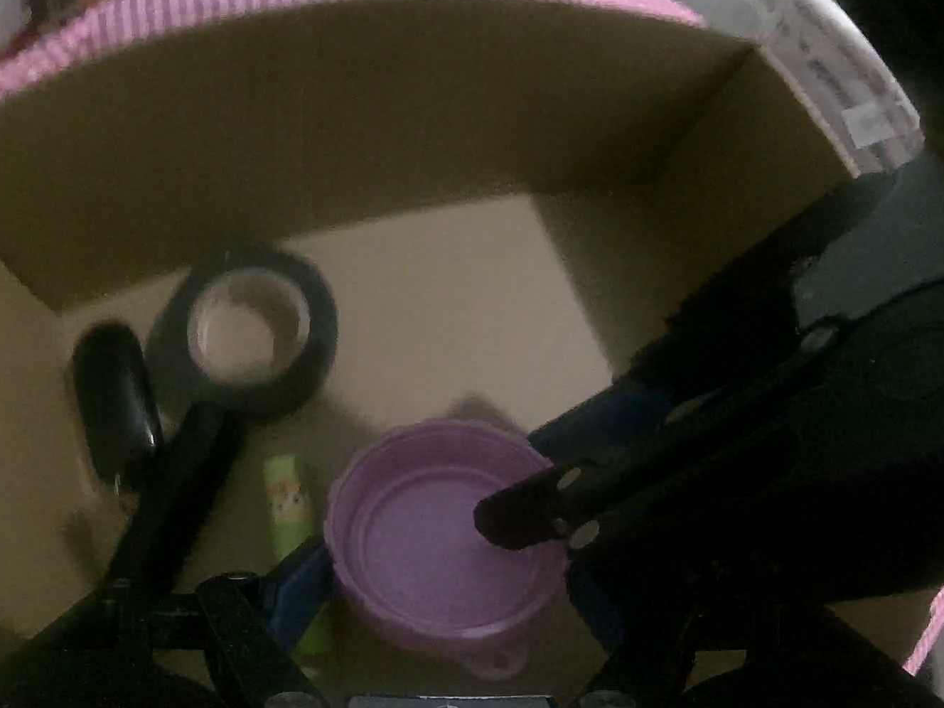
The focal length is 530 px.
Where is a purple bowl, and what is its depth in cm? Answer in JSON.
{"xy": [435, 527], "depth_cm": 16.0}
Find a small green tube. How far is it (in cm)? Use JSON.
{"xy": [287, 505], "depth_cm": 16.3}
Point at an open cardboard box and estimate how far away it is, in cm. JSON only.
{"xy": [378, 136], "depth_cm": 17.3}
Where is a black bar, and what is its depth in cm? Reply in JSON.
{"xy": [186, 477], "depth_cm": 15.3}
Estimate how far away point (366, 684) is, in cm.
16.9
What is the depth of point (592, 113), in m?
0.195
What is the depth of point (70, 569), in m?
0.142
